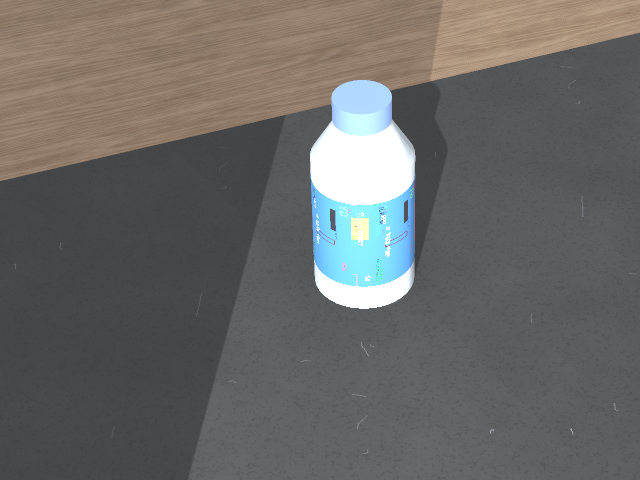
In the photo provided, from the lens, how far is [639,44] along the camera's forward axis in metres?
1.112

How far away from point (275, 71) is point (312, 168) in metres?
1.450

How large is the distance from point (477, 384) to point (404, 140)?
12.8 cm

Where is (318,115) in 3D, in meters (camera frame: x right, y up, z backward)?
(-0.001, 0.075, -1.061)

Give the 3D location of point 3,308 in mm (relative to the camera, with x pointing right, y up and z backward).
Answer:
(-168, -36, -932)

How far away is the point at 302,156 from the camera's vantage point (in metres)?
1.029

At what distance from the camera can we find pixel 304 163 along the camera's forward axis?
1.024 metres

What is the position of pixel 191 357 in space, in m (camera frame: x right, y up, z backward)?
(-0.066, -0.060, -0.898)

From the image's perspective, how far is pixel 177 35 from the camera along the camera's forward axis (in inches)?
94.52

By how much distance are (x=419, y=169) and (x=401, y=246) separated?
0.390ft

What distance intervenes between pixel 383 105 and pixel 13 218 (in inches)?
9.70

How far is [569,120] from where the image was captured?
3.444ft

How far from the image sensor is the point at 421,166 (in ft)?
3.341

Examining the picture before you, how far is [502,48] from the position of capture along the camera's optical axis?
235.3 cm

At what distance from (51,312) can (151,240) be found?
0.076 metres

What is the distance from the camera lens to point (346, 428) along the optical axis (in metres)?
0.855

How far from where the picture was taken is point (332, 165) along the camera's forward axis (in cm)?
87.6

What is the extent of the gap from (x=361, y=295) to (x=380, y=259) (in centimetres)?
2.5
